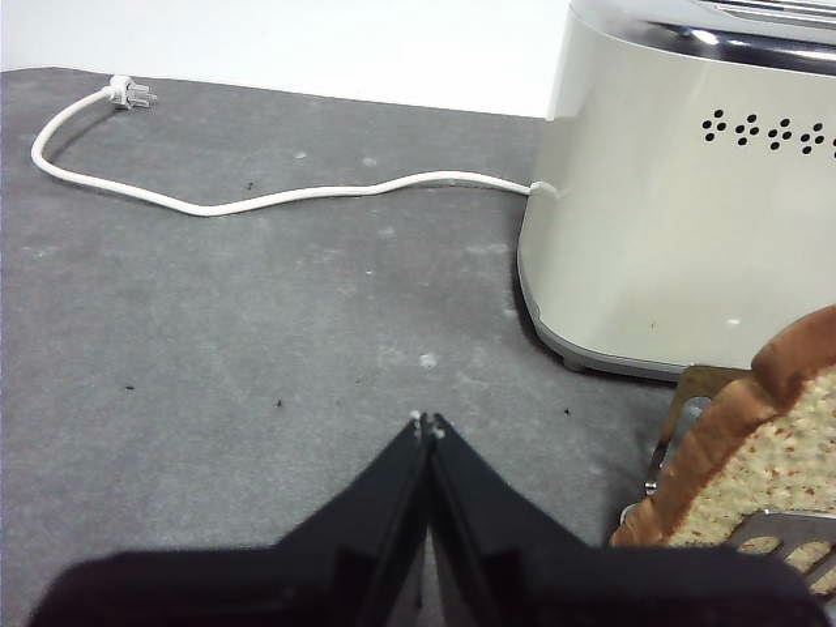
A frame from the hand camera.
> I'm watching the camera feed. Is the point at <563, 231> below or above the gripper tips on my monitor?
above
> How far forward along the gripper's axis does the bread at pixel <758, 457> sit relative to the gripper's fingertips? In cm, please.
3.2 cm
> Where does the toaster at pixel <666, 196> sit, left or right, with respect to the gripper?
right
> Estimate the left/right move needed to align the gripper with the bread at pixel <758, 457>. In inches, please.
right 3.8 in
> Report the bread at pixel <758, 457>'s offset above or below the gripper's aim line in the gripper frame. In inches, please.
down 1.1 in
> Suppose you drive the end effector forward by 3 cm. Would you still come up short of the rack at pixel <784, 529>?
yep
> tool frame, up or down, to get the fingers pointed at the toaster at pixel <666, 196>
up
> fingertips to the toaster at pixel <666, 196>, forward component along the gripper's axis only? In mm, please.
145 mm
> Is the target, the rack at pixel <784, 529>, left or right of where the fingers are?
right
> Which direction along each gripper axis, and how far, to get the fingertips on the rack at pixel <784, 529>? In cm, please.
right 11.7 cm, then down 6.3 cm, then forward 4.3 cm
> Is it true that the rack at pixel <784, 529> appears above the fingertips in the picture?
nope
